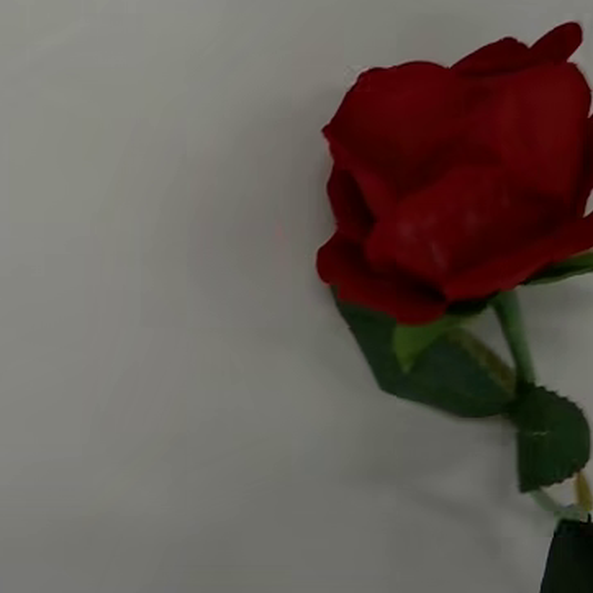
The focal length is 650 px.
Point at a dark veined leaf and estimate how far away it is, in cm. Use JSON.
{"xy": [551, 439], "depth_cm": 16.6}
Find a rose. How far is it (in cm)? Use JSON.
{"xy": [425, 192], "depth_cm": 14.5}
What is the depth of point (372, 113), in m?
0.154
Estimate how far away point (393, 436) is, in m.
0.209
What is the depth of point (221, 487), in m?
0.203
